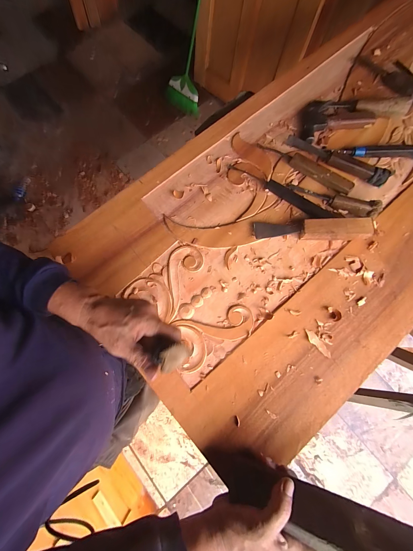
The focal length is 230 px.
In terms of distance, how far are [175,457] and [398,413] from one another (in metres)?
1.11

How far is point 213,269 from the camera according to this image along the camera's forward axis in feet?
1.50

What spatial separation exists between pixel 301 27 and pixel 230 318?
1.58m

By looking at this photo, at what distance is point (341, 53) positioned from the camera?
0.59m

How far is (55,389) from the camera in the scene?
0.26m

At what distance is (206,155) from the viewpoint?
523mm

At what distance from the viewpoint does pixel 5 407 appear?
21.0 cm

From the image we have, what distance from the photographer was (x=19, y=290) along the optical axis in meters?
0.31

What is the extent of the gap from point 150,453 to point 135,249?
1169mm

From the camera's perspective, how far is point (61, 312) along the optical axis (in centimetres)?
31.6

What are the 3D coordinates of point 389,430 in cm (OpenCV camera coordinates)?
(90.1, 76.2, 112.7)

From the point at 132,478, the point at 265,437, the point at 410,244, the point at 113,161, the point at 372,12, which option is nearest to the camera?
the point at 265,437

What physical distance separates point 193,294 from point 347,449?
4.157 ft

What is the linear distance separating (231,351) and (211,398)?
85mm

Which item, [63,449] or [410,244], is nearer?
[63,449]

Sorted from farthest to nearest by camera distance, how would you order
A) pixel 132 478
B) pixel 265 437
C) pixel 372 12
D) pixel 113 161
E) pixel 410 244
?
pixel 113 161 > pixel 132 478 > pixel 372 12 > pixel 410 244 > pixel 265 437

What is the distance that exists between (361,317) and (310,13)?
4.954 feet

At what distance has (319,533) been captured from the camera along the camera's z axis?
0.896 feet

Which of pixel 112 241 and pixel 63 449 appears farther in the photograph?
pixel 112 241

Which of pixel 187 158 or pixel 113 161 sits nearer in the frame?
pixel 187 158

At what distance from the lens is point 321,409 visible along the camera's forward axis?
38.4 cm

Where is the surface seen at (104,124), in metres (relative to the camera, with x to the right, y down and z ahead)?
(-0.757, -1.121, 1.708)

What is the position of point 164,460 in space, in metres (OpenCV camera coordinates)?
(-0.209, 0.921, 1.143)
